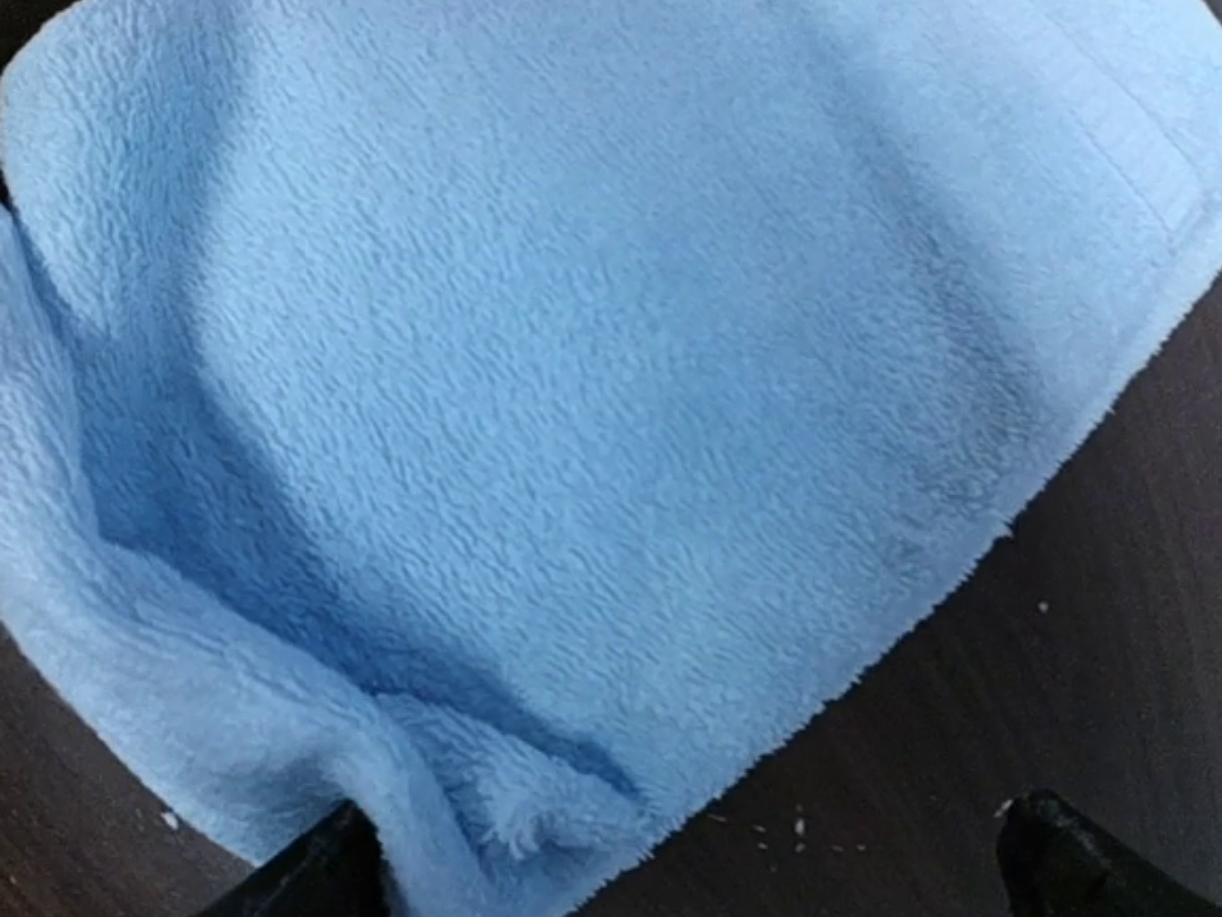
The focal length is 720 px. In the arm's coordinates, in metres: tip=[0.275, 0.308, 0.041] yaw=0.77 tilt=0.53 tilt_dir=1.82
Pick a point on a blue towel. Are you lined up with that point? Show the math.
Blue towel: pixel (531, 357)
Spot straight below the gripper: (669, 801)
Gap right in the picture ≈ -0.021 m
Gap up in the picture ≈ 0.072 m
Picture right, in the arm's axes = (cos(yaw), sin(yaw)) = (cos(0.77), sin(0.77)) = (0.718, 0.696)
Picture up, in the arm's axes = (-sin(yaw), cos(yaw)) = (-0.696, 0.718)
Move = gap right × picture right + gap up × picture up = -0.021 × (0.718, 0.696) + 0.072 × (-0.696, 0.718) = (-0.065, 0.037) m
Target = tip + move = (0.275, 0.308) + (-0.065, 0.037) = (0.210, 0.345) m
Distance to move = √((-0.065)² + 0.037²) = 0.075 m
Lined up (within 0.02 m)? 0.075 ≥ 0.02, so no
